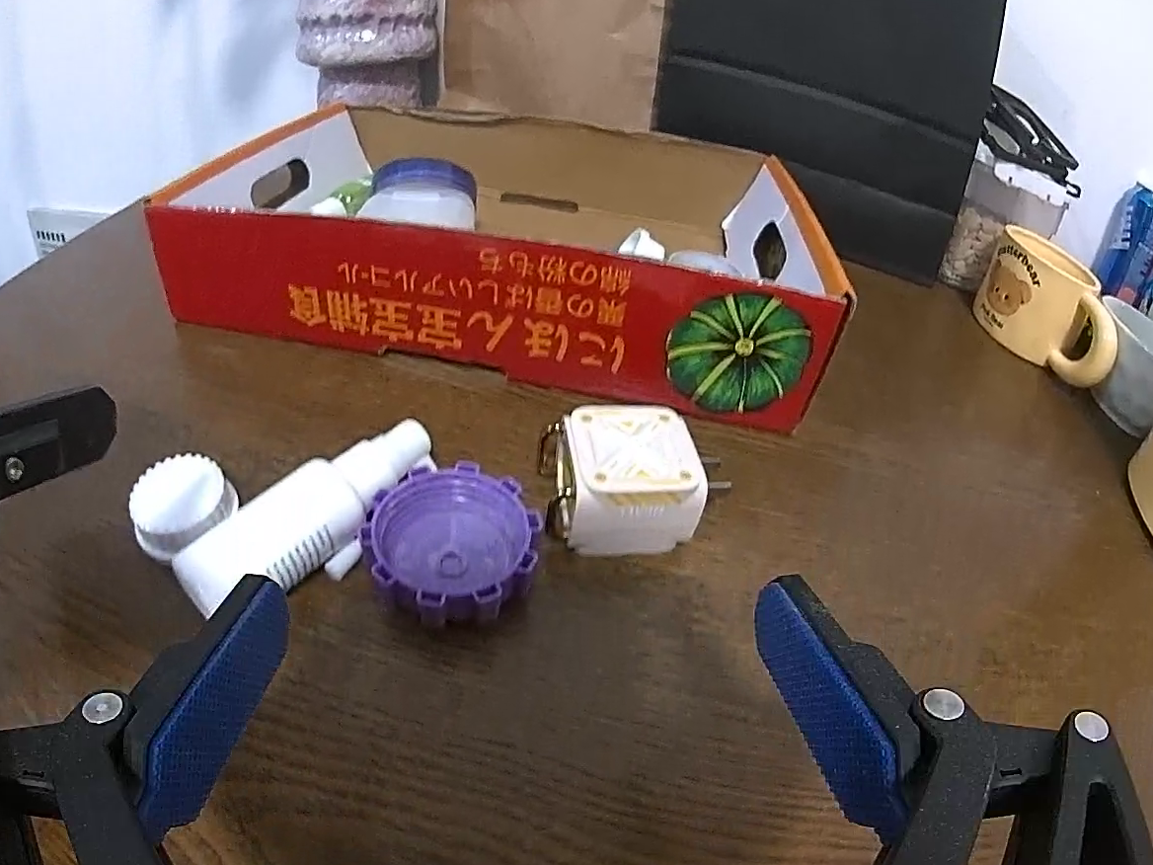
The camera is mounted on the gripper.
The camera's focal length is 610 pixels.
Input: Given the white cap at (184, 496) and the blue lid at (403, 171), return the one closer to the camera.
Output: white cap
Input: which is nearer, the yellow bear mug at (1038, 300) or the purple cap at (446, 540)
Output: purple cap
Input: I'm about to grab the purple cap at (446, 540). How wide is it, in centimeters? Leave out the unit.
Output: 5.0
